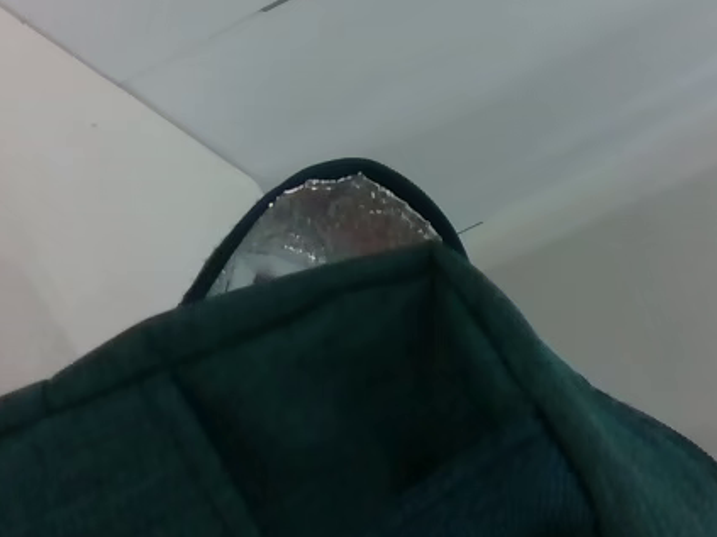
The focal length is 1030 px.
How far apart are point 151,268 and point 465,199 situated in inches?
25.04

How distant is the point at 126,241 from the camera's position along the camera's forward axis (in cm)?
55.1

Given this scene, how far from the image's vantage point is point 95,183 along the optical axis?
21.47 inches

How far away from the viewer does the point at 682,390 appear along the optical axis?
1.490m

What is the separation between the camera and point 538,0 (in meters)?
0.743

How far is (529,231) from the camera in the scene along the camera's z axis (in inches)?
55.90

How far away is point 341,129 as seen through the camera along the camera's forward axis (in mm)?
836

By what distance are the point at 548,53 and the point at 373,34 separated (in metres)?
0.206

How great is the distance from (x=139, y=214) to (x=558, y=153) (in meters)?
0.644

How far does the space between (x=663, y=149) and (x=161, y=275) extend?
0.879 m

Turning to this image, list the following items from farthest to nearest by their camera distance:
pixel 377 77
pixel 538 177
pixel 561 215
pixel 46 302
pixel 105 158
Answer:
pixel 561 215 > pixel 538 177 > pixel 377 77 > pixel 105 158 > pixel 46 302

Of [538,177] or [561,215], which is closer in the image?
[538,177]

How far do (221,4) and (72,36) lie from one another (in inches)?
3.35

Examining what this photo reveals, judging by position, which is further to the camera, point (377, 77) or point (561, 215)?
point (561, 215)

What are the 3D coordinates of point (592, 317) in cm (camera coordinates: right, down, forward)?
(34.4, 7.2, 151.3)

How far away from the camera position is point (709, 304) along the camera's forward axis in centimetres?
148.7

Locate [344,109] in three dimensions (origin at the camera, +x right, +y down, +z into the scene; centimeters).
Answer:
(-1.1, -12.5, 80.2)

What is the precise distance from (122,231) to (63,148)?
55 mm

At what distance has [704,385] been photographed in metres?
1.486

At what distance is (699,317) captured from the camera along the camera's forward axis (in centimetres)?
148.9

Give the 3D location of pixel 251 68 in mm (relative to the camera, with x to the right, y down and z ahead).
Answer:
(-71, -133, 682)

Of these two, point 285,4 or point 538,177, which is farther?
point 538,177

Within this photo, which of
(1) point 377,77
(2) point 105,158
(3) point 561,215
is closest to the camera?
(2) point 105,158
